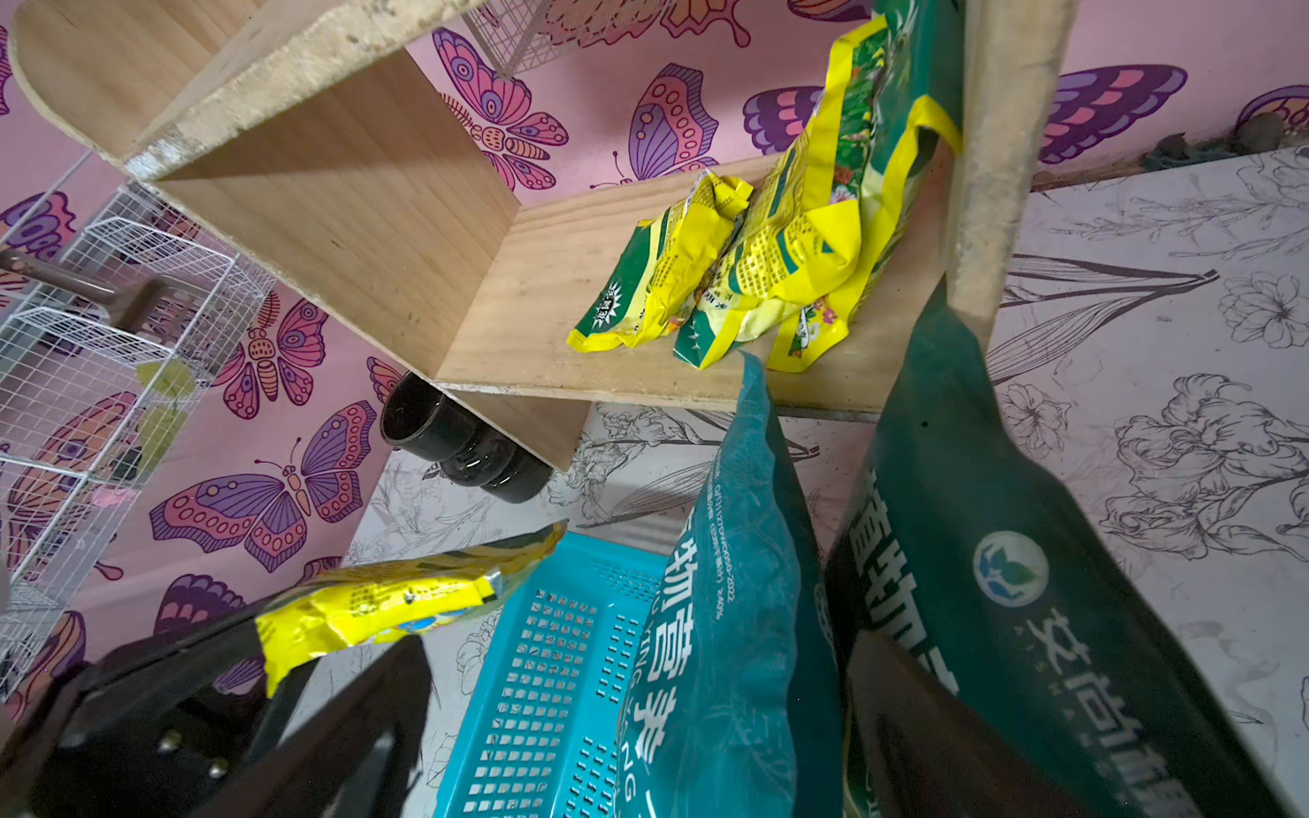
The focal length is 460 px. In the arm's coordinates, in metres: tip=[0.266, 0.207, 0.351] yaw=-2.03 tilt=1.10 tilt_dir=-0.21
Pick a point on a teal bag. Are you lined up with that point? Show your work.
Teal bag: at (729, 722)
Spot straight below the gripper: (739, 686)
Gap right in the image ≈ -0.004 m
Gap up in the image ≈ -0.008 m
Image right, in the arm's axes = (cos(yaw), sin(yaw)) = (cos(-2.03), sin(-2.03)) = (-0.443, -0.896)
Image up, in the arm's axes = (-sin(yaw), cos(yaw)) = (0.896, -0.443)
Move = gap right * image right + gap up * image up = -0.004 * (-0.443, -0.896) + (-0.008) * (0.896, -0.443) = (-0.005, 0.007) m
Target = tip + move = (0.266, 0.207) + (-0.005, 0.007) = (0.261, 0.214) m
Length of the move = sqrt((-0.005)^2 + 0.007^2) = 0.009 m
Lined up (within 0.02 m)? 0.009 < 0.02, so yes
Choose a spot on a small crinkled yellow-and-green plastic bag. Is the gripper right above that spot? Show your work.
Small crinkled yellow-and-green plastic bag: at (675, 245)
Spot straight below the gripper: (739, 686)
Gap right in the image ≈ -0.008 m
Gap up in the image ≈ 0.181 m
Image right, in the arm's axes = (cos(yaw), sin(yaw)) = (cos(-2.03), sin(-2.03)) = (-0.443, -0.896)
Image up, in the arm's axes = (-sin(yaw), cos(yaw)) = (0.896, -0.443)
Move = gap right * image right + gap up * image up = -0.008 * (-0.443, -0.896) + 0.181 * (0.896, -0.443) = (0.166, -0.073) m
Target = tip + move = (0.266, 0.207) + (0.166, -0.073) = (0.432, 0.134) m
Length of the move = sqrt(0.166^2 + (-0.073)^2) = 0.181 m
Lined up (within 0.02 m)? 0.181 >= 0.02, so no
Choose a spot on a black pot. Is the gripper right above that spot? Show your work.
Black pot: at (429, 424)
Spot straight below the gripper: (739, 686)
Gap right in the image ≈ -0.302 m
Gap up in the image ≈ 0.211 m
Image right, in the arm's axes = (cos(yaw), sin(yaw)) = (cos(-2.03), sin(-2.03)) = (-0.443, -0.896)
Image up, in the arm's axes = (-sin(yaw), cos(yaw)) = (0.896, -0.443)
Move = gap right * image right + gap up * image up = -0.302 * (-0.443, -0.896) + 0.211 * (0.896, -0.443) = (0.323, 0.177) m
Target = tip + move = (0.266, 0.207) + (0.323, 0.177) = (0.589, 0.384) m
Length of the move = sqrt(0.323^2 + 0.177^2) = 0.368 m
Lined up (within 0.02 m)? 0.368 >= 0.02, so no
